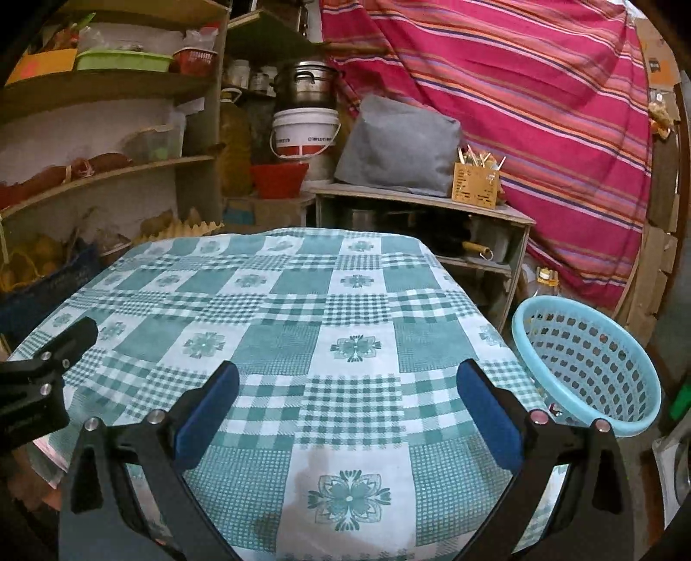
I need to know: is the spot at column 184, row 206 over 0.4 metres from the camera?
yep

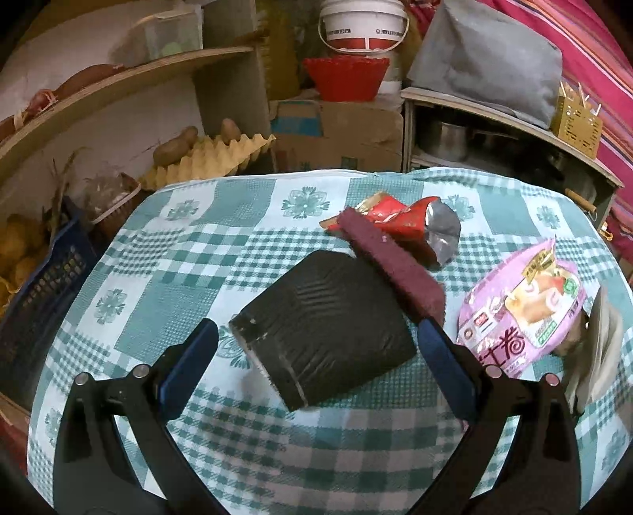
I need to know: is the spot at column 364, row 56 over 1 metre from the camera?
nope

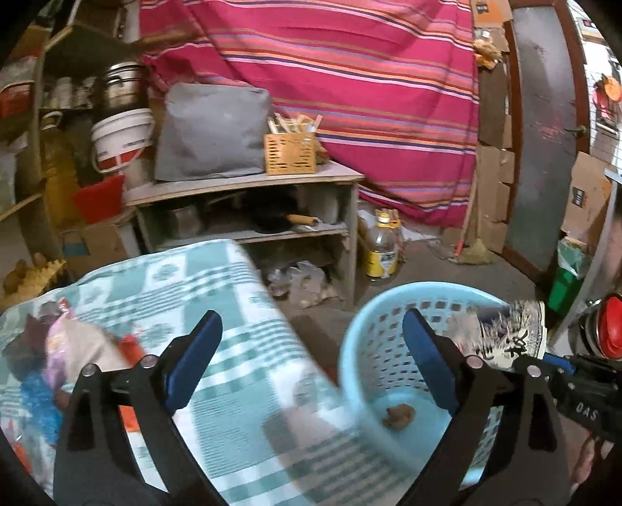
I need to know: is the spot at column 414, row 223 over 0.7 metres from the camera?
yep

